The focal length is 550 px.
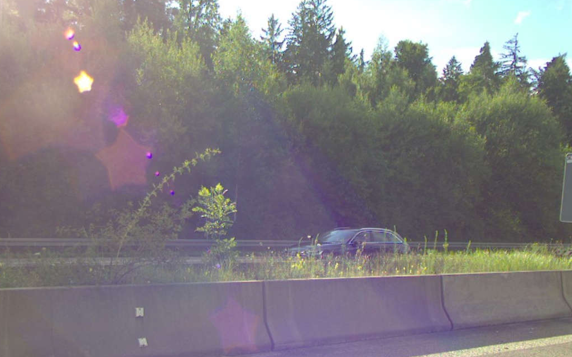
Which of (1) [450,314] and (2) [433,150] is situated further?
(2) [433,150]

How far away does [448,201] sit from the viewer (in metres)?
43.6

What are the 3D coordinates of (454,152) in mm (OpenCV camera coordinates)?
(12398, -1796, 44391)

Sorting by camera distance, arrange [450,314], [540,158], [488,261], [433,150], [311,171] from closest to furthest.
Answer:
[450,314] < [488,261] < [311,171] < [433,150] < [540,158]

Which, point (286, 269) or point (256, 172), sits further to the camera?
point (256, 172)

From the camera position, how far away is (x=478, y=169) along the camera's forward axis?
45618 mm

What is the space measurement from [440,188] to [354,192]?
967 cm

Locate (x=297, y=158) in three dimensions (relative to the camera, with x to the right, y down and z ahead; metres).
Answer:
(0.62, -1.13, 34.39)

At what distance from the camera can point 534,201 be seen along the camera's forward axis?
49290 millimetres

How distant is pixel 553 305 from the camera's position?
35.8 feet

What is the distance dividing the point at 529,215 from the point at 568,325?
4767 cm

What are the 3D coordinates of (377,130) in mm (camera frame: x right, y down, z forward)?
(6051, -3074, 39570)

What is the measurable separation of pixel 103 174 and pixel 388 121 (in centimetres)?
2287

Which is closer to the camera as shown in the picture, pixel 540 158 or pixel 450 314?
pixel 450 314

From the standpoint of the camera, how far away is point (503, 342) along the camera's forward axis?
7750mm

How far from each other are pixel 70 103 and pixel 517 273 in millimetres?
21018

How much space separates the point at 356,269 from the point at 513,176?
43.2 metres

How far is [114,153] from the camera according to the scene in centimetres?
2737

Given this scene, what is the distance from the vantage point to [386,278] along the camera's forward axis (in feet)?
27.8

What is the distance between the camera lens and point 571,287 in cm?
1169

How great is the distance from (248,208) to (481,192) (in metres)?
25.5

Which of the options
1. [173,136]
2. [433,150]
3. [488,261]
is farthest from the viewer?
[433,150]

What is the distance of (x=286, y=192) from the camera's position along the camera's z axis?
34.2 m
